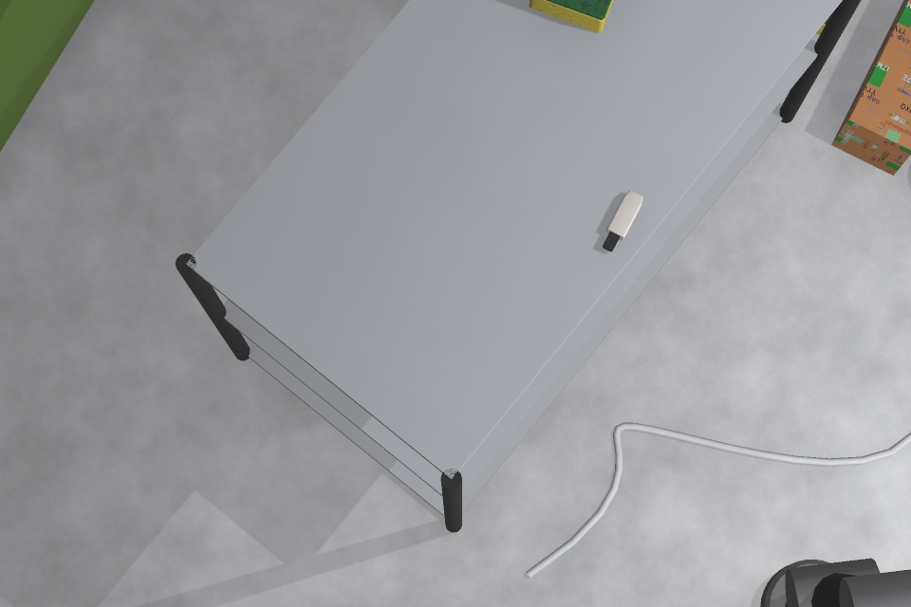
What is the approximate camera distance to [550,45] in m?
1.619

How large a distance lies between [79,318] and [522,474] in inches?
16.62

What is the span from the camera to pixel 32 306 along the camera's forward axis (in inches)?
79.29

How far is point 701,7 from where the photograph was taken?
5.326 ft

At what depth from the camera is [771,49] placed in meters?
1.618

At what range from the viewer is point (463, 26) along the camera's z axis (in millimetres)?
1621

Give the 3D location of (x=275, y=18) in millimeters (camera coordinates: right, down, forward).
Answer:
(-166, -263, 2060)

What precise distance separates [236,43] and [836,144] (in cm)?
55.5

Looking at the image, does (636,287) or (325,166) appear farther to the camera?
(636,287)

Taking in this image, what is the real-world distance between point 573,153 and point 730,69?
0.129 meters

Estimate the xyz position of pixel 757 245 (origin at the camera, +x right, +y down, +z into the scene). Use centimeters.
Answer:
(27.3, -5.3, 202.2)

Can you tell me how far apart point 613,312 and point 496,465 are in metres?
0.172

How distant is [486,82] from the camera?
161.4 centimetres

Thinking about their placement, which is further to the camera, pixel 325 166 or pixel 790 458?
pixel 790 458

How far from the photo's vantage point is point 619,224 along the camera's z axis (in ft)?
5.197

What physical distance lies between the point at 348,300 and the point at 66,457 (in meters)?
0.505

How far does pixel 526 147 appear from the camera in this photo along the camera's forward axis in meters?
1.606

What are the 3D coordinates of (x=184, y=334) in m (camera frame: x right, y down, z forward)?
(-0.243, 0.028, 2.009)

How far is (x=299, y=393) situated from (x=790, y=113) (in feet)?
1.659

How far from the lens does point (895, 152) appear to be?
196.7 centimetres
